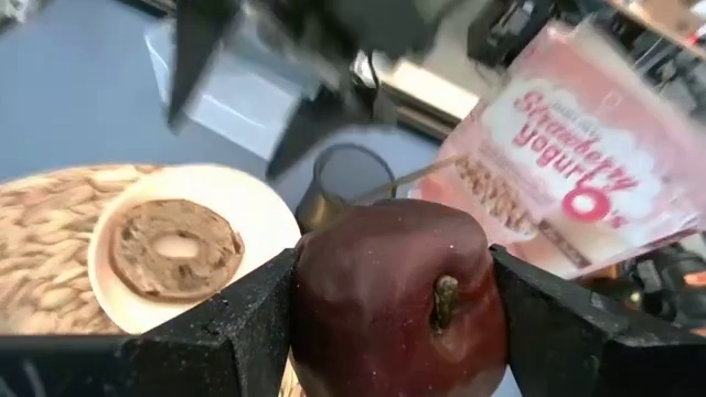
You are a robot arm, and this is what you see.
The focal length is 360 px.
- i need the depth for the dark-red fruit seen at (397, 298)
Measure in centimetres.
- ~8 centimetres.
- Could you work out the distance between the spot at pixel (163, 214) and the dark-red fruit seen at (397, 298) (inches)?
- ~12 inches.
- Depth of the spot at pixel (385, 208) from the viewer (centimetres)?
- ~10 centimetres.
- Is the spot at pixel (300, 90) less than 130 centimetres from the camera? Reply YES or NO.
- YES.
